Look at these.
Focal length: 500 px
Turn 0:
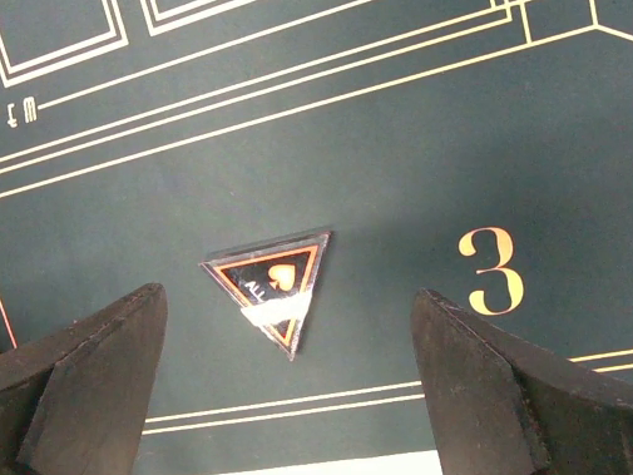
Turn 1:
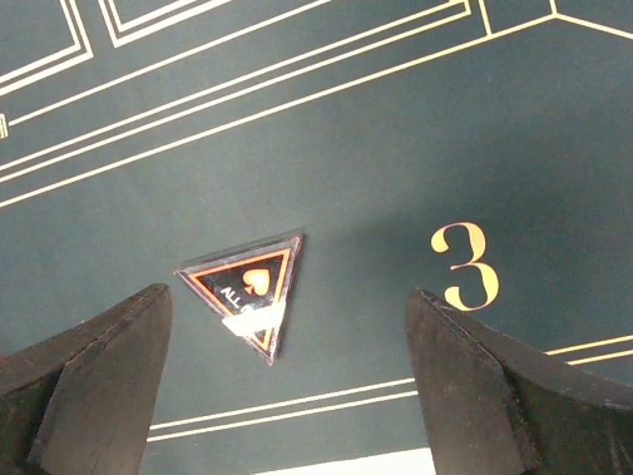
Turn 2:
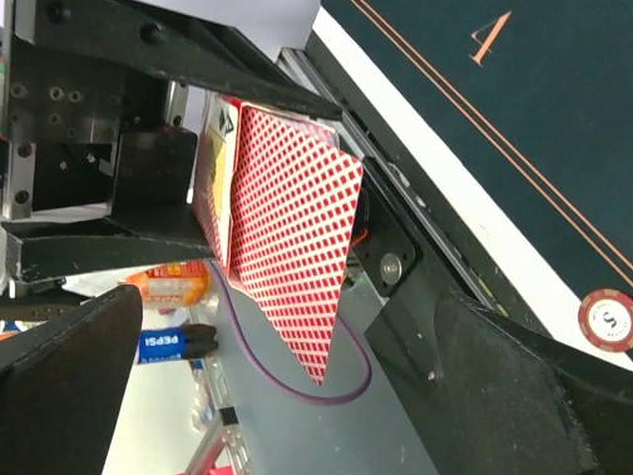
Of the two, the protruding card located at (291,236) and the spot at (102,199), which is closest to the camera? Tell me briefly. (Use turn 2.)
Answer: The protruding card located at (291,236), it seems.
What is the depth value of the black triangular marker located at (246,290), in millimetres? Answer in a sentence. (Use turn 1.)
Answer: It's about 253mm away.
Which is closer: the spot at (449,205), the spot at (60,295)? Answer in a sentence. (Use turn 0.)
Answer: The closer one is the spot at (449,205).
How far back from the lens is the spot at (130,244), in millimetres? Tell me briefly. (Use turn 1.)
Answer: About 265mm from the camera.
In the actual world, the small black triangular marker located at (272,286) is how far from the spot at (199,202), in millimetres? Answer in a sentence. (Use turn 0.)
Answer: That's roughly 59mm.
